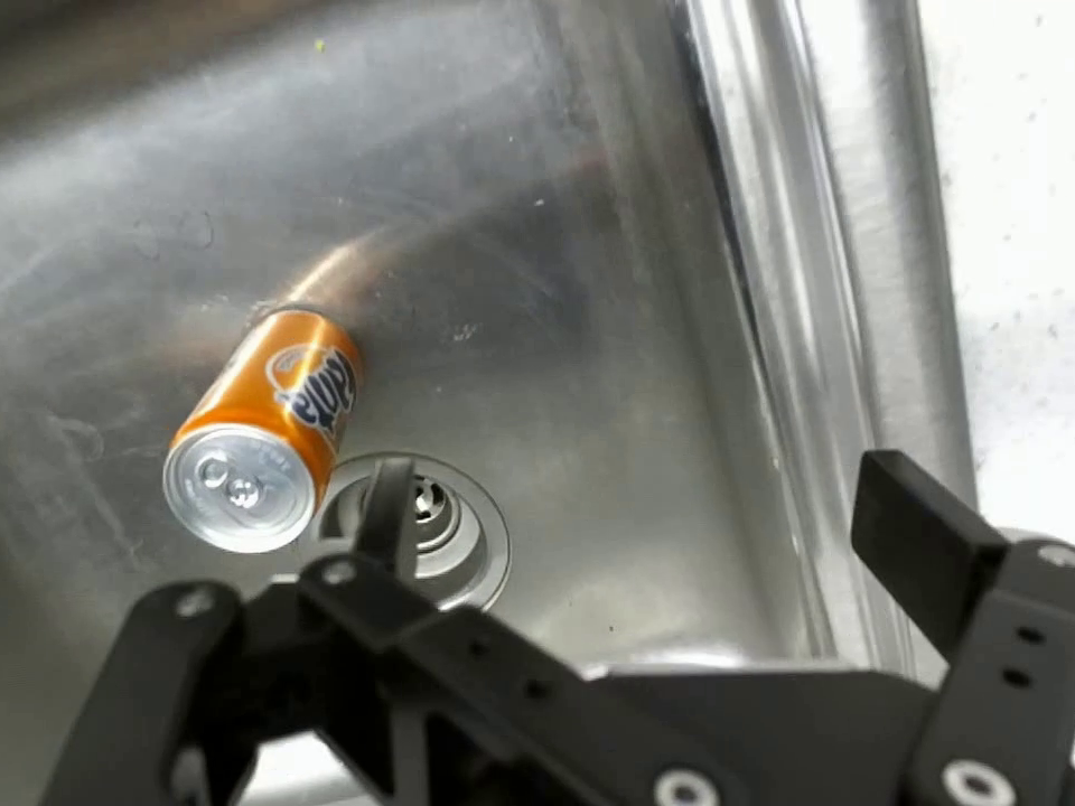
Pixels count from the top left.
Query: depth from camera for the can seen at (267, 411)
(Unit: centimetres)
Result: Roughly 28.7 cm from the viewpoint.
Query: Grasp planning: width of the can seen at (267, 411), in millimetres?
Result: Roughly 54 mm.
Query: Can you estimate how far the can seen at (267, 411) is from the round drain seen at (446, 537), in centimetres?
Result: Straight line: 18.5 cm.
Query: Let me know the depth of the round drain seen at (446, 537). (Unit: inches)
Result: Somewhere near 17.6 in.
